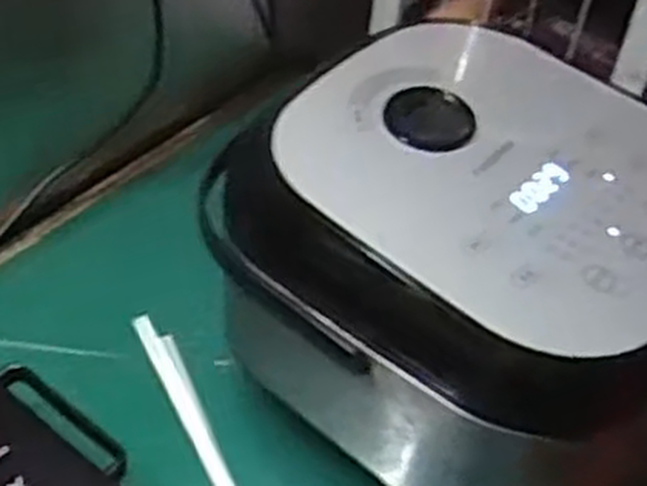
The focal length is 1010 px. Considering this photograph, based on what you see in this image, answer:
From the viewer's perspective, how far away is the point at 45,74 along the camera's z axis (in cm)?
92.5

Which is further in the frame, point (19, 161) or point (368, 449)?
point (19, 161)

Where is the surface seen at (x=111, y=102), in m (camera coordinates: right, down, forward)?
(-0.210, -0.139, 0.981)

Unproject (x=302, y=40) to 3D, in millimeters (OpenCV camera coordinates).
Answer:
(-25, -238, 1179)

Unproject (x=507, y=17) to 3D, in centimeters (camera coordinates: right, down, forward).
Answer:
(19.1, -23.5, 106.4)

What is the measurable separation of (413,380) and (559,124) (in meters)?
0.210

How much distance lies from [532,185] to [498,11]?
45.2 centimetres

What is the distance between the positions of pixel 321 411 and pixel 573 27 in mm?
507

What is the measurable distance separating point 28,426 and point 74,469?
2.26 inches

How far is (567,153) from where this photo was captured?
692 mm

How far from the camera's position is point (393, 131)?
0.685 metres

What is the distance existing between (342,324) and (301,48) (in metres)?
0.607

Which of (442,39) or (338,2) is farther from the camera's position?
(338,2)

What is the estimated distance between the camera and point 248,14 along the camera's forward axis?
109.7 cm

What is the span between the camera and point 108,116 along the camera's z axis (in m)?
0.987

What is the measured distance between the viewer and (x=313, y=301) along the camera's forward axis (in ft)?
2.163

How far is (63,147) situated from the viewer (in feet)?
3.193

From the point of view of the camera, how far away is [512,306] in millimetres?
593

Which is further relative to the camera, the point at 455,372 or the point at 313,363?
the point at 313,363

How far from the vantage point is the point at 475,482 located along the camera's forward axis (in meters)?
0.664

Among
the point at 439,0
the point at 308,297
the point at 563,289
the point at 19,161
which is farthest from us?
the point at 439,0

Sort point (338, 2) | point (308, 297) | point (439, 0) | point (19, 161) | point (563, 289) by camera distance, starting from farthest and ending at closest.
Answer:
point (338, 2) > point (439, 0) > point (19, 161) > point (308, 297) > point (563, 289)

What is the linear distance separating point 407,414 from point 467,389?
58 millimetres
